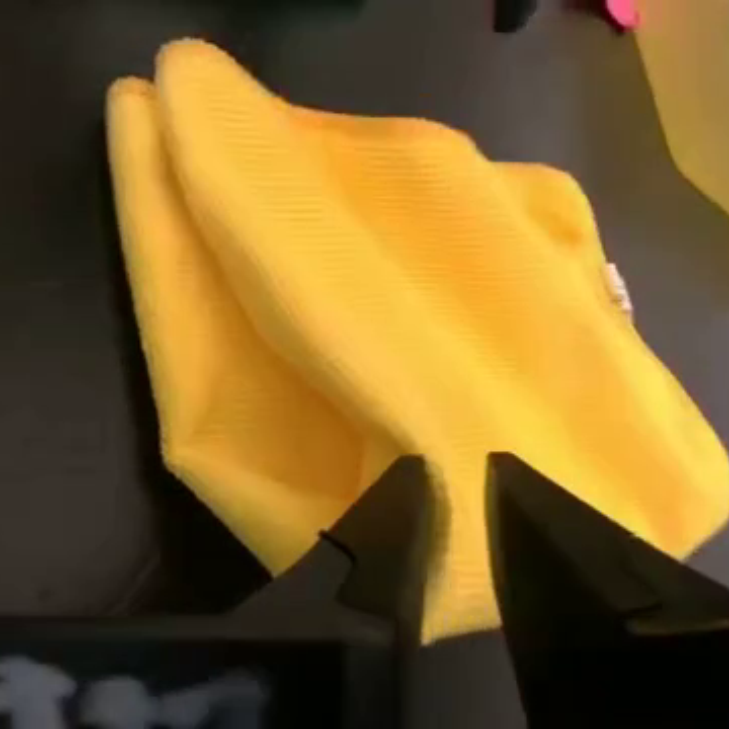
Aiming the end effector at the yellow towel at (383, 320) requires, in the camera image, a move up.
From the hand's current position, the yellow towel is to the left.
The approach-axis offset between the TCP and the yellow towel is 3 centimetres.
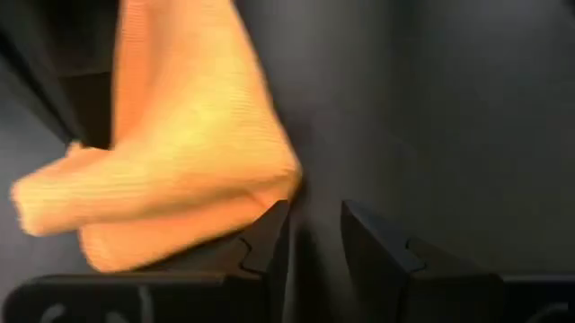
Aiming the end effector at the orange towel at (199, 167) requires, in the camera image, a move up.
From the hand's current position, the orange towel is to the left.
